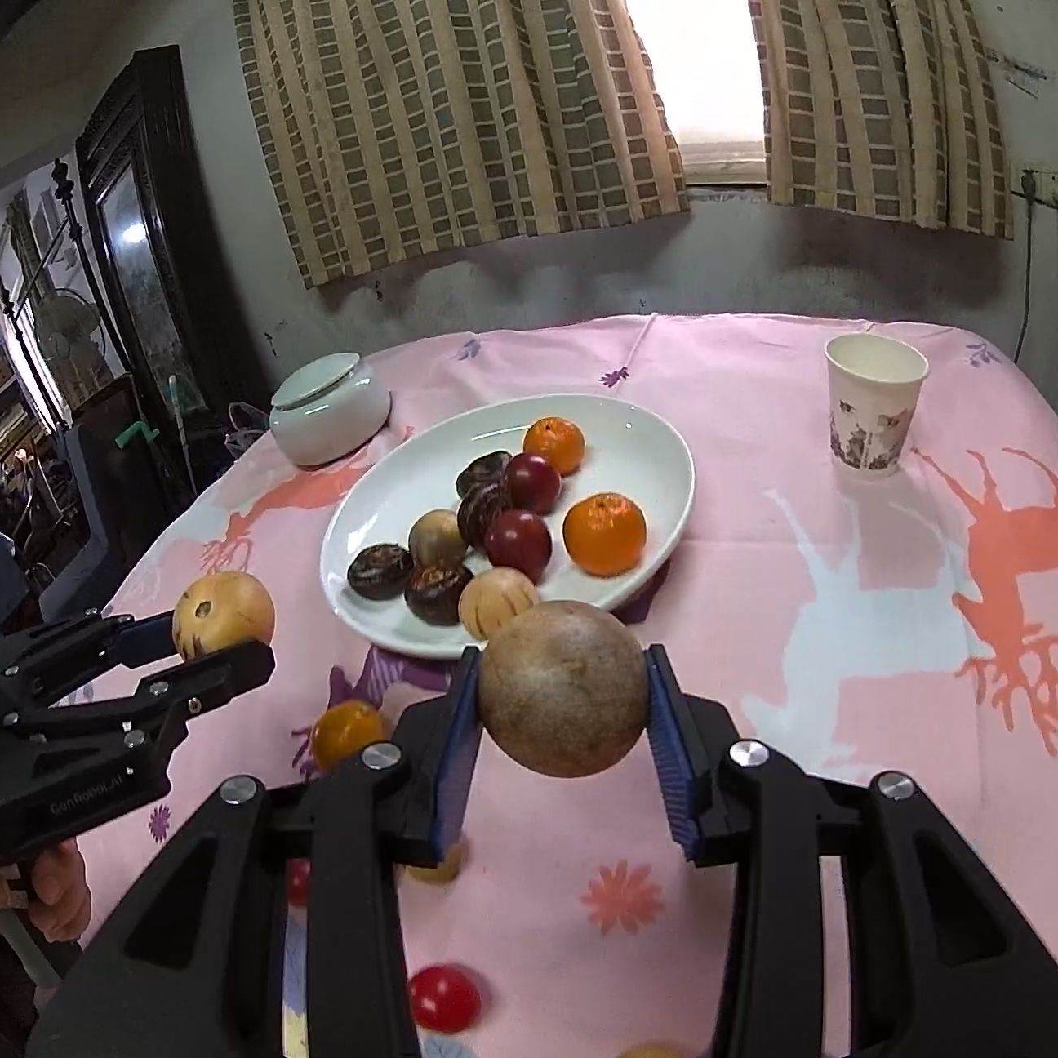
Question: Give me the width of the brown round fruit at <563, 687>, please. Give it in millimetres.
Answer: 37 millimetres

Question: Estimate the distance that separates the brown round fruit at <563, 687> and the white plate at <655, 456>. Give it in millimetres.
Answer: 261 millimetres

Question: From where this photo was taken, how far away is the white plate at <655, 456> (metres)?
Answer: 0.339 metres

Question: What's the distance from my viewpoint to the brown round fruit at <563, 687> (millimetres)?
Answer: 100 millimetres

